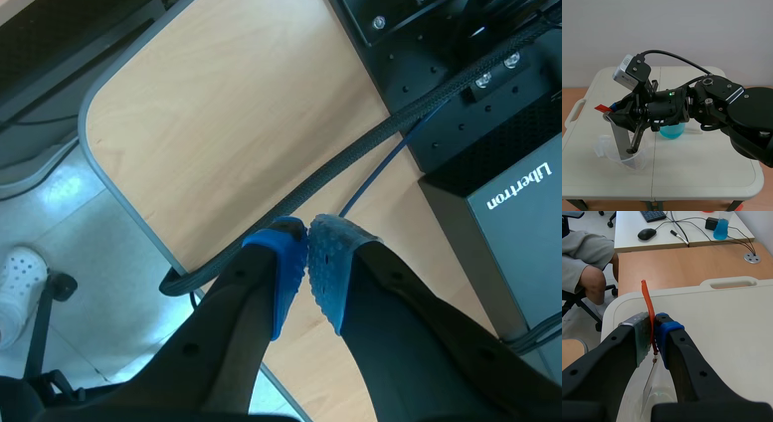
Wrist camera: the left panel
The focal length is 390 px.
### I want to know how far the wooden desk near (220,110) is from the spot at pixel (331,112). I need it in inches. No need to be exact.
4 inches

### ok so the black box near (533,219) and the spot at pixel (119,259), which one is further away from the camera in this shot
the spot at pixel (119,259)

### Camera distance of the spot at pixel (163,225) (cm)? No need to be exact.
35 centimetres

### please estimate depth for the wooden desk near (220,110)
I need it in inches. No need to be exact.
13 inches

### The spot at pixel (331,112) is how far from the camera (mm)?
354 millimetres

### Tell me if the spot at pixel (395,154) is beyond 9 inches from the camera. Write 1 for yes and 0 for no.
1

